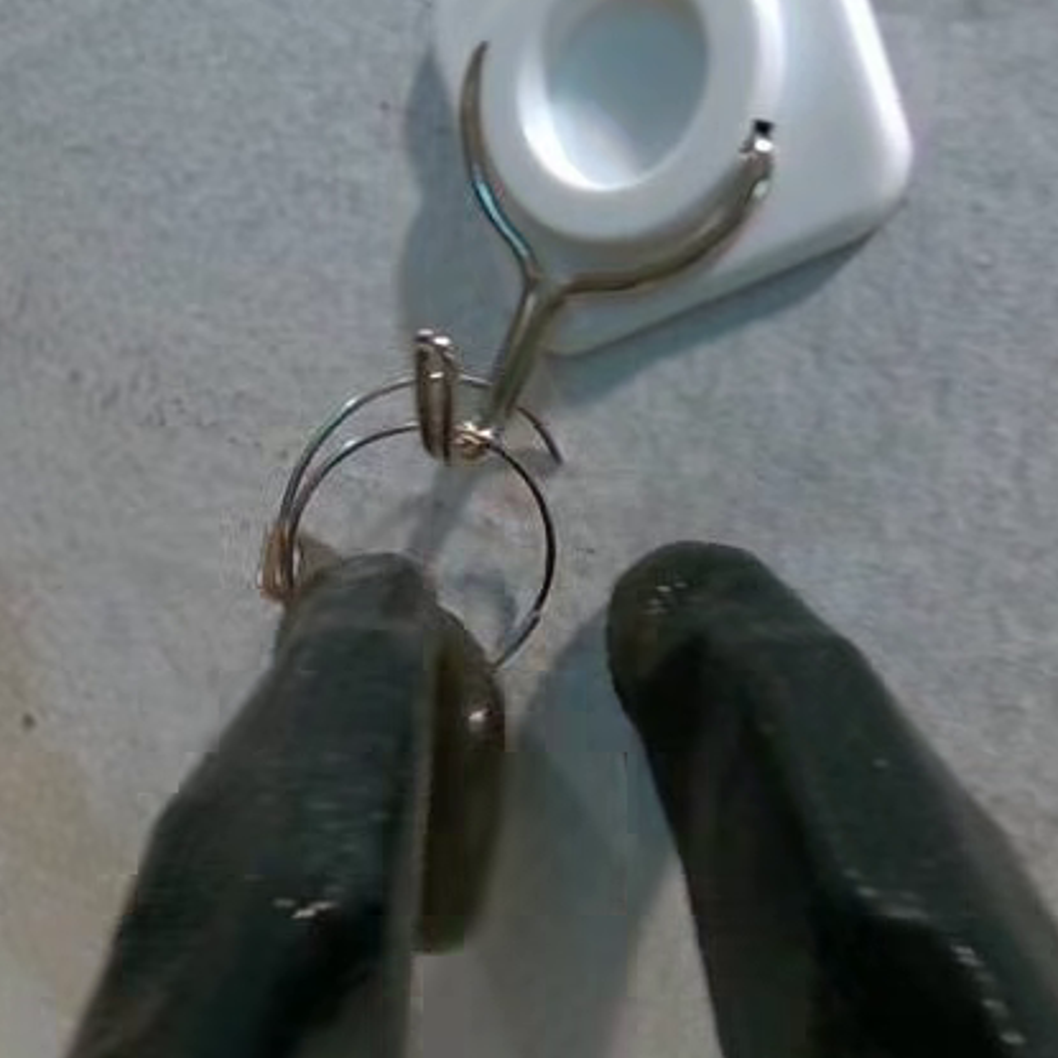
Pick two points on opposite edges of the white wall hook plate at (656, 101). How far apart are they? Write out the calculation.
Real span ≈ 3.5 cm
Edge pixels: (498, 166), (871, 14)
Span in pixels = √((871 - 498)² + (166 - 14)²) = 403 px
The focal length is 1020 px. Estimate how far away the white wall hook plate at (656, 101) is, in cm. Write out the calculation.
Distance from the camera = focal length × real span / span in pixels = 1020 × 3.5 / 403 = 8.9 cm
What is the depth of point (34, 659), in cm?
17.2
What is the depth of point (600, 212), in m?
0.10
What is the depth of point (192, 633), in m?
0.15
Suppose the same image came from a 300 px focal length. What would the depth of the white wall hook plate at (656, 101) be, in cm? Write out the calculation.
Distance from the camera = focal length × real span / span in pixels = 300 × 3.5 / 403 = 2.6 cm
